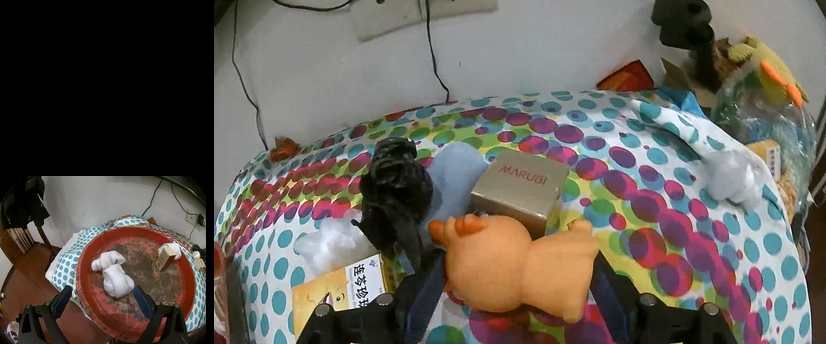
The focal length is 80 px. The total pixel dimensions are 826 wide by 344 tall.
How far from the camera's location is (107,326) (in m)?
0.086

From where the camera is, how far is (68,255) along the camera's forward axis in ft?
1.266

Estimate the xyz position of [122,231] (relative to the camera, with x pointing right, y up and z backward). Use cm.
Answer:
(7.0, 11.1, -25.5)

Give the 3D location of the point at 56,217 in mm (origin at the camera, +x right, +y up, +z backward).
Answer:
(-509, 506, -668)

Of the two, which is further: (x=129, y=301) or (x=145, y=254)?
(x=145, y=254)

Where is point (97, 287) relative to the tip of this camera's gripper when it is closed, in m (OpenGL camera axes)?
(-0.011, -0.016, -0.033)

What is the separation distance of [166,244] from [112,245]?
0.174m

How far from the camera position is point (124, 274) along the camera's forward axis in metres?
0.132

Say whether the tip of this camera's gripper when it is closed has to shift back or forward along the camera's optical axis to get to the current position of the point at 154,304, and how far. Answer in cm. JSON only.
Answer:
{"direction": "back", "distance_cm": 6.9}

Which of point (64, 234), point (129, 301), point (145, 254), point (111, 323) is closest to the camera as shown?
point (111, 323)

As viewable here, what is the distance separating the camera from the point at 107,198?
0.375m

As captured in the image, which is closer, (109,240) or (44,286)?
(109,240)

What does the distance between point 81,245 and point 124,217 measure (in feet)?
1.023

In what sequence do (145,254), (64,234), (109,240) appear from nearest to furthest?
1. (145,254)
2. (109,240)
3. (64,234)

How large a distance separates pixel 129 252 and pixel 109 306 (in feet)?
0.526

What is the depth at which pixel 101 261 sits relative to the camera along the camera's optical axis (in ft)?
0.528

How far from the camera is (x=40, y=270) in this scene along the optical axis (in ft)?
3.332

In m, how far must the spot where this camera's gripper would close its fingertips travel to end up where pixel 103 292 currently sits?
0.035

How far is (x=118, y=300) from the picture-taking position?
142mm

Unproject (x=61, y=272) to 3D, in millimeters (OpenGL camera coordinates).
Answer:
(-197, -41, -345)

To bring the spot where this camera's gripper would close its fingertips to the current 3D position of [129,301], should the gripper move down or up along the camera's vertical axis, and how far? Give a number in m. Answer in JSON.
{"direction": "down", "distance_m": 0.040}

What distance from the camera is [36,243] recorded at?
1.653 metres

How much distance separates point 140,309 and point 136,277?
7.3cm

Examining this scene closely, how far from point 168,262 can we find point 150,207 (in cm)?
37.9

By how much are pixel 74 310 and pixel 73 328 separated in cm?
21.0

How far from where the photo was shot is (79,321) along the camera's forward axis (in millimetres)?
601
